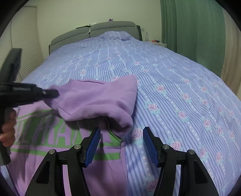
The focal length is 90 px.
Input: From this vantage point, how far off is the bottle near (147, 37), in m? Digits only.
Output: 1.628
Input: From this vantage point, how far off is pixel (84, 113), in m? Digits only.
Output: 0.127
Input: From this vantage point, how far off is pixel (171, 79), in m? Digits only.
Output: 0.238
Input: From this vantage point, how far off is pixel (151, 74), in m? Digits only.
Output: 0.258
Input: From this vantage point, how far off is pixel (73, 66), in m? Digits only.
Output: 0.367
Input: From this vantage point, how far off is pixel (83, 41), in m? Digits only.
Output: 1.124
